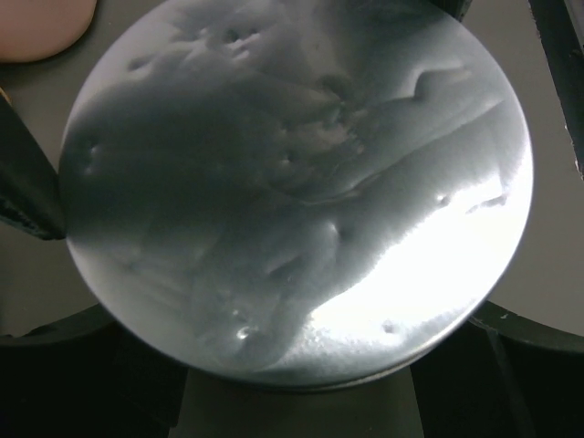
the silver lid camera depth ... 6.2 cm.
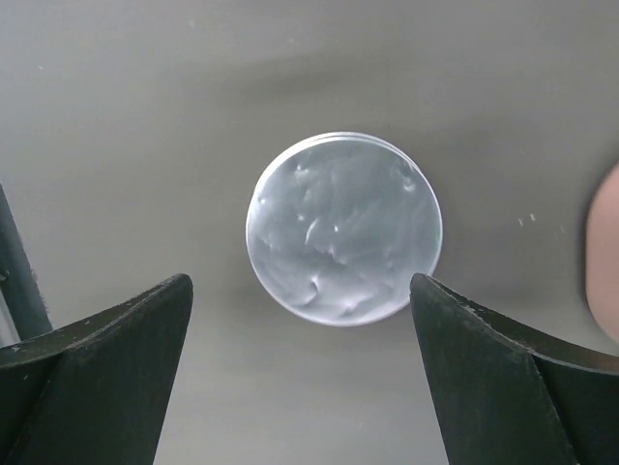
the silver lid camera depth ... 16.4 cm.
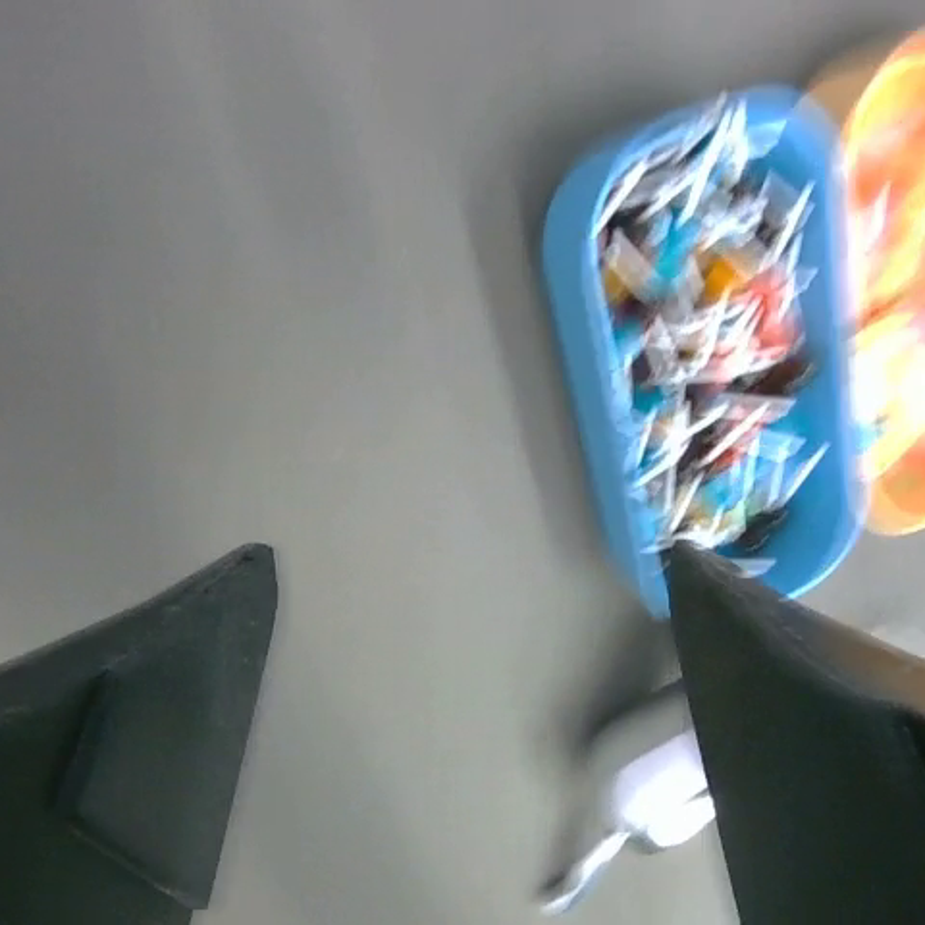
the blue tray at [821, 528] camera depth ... 31.5 cm.
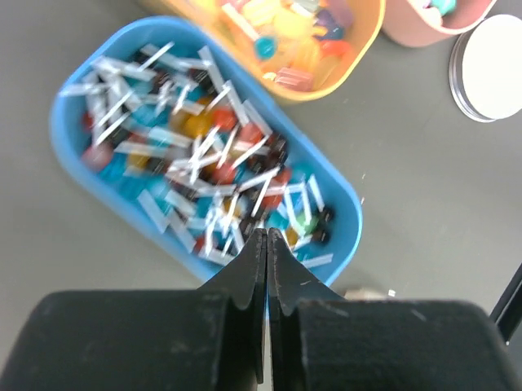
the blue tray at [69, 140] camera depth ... 16.8 cm.
